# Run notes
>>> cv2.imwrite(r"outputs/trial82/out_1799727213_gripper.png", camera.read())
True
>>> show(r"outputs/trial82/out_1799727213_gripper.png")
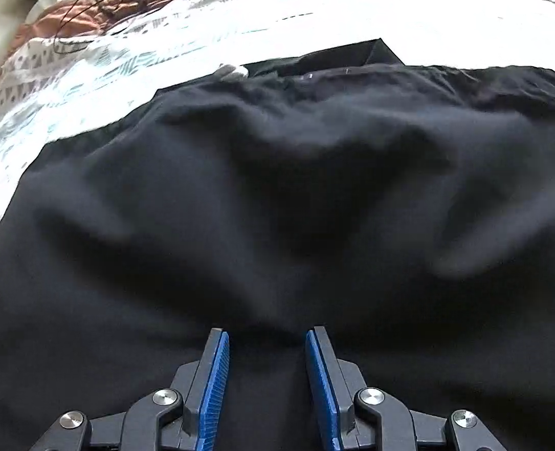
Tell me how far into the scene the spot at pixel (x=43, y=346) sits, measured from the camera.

0.122 m.

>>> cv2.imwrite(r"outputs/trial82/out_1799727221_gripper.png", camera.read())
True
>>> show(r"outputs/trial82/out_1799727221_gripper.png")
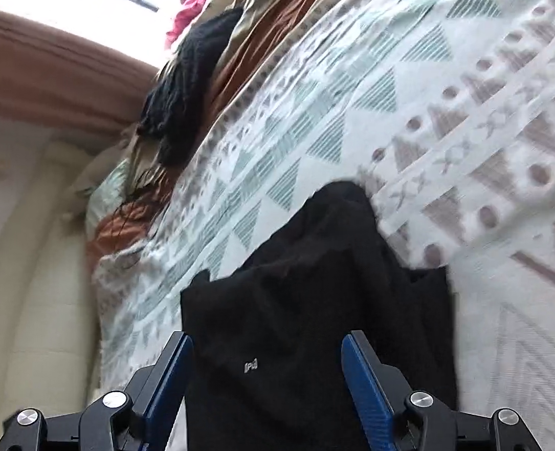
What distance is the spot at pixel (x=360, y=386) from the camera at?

0.091 m.

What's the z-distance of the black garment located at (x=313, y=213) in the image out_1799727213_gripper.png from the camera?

0.128 m.

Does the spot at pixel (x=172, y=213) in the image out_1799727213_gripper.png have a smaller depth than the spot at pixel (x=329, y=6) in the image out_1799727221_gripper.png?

Yes.

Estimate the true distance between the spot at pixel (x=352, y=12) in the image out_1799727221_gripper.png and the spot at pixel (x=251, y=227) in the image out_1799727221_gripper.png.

0.384 m.

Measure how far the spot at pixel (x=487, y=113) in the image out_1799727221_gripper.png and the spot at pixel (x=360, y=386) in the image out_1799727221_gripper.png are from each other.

0.206 m.

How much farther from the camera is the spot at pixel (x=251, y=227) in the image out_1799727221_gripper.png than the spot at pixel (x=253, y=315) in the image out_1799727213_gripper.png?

0.291 m.

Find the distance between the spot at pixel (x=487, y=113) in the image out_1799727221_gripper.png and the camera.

0.182 m.

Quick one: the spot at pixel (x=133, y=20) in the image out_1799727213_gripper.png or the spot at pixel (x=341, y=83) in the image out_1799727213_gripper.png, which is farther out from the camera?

The spot at pixel (x=133, y=20) in the image out_1799727213_gripper.png.

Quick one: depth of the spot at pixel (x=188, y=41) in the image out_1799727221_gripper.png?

0.852 m.

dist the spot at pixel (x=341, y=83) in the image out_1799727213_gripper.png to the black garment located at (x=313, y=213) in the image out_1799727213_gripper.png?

0.082 m.

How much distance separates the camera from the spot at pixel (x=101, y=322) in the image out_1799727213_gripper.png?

0.126 m.

